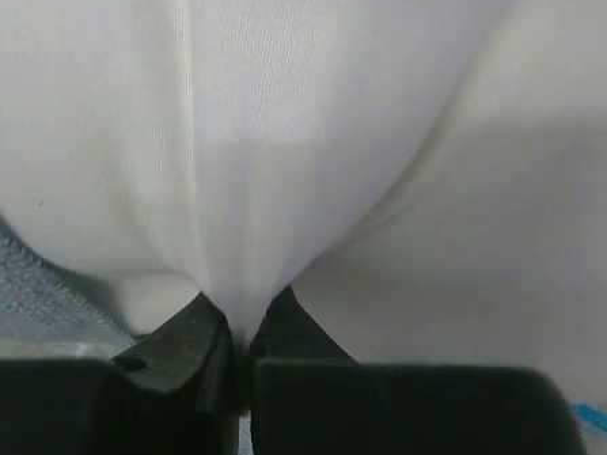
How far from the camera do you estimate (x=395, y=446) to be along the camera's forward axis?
3.2 centimetres

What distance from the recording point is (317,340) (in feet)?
0.29

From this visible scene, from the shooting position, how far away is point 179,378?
0.224ft

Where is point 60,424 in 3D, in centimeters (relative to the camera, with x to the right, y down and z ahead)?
(-1.4, 1.2, 3.1)

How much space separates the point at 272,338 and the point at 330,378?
5.5 centimetres

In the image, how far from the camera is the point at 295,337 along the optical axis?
89mm

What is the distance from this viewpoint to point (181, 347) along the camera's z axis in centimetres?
8.3

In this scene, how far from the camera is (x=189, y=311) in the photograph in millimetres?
100

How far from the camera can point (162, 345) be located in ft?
0.27

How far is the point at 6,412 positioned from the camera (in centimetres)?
3.1

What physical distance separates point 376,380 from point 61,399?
0.064 feet

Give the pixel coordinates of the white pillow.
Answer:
(234,150)

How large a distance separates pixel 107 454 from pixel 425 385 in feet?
0.07

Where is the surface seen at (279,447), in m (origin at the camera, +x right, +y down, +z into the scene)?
(-0.001, 0.013, 0.032)
